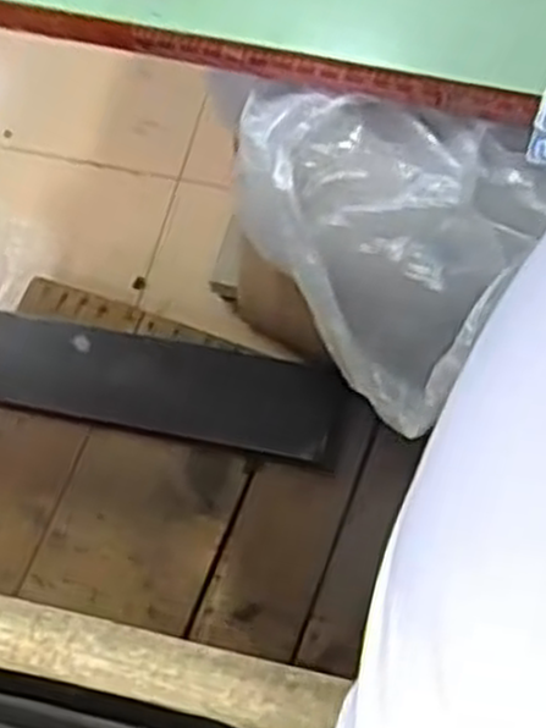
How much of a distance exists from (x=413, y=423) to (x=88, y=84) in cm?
114.7

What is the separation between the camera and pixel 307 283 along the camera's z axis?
38.64 inches

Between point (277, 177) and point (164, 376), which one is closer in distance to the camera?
point (277, 177)

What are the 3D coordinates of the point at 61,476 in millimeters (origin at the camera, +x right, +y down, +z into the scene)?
(-323, 173, 1466)

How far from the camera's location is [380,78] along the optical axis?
0.962 metres

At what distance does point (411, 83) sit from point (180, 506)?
2.415 feet

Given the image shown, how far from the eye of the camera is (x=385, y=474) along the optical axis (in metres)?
1.422

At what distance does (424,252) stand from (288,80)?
23.5 centimetres

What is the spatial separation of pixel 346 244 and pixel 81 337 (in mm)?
675

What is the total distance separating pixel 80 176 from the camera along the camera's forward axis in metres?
1.832

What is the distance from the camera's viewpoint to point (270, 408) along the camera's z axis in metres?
1.482

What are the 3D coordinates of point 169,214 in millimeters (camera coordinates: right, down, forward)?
(-201, -290, 1847)

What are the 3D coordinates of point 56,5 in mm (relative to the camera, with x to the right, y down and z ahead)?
(-231, -383, 1009)

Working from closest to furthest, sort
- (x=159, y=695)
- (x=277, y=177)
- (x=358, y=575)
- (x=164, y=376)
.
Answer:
(x=159, y=695) → (x=277, y=177) → (x=358, y=575) → (x=164, y=376)

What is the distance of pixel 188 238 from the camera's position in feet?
6.091

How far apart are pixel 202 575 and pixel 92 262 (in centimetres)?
72.9

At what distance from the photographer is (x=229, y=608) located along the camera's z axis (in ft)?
4.575

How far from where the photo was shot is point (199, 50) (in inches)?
39.49

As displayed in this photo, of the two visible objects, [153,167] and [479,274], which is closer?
[479,274]

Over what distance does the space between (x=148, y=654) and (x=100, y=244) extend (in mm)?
1494

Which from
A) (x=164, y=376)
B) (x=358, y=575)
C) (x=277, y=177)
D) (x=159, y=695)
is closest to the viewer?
(x=159, y=695)

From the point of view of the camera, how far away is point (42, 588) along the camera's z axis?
4.666 ft

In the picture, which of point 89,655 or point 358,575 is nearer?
point 89,655
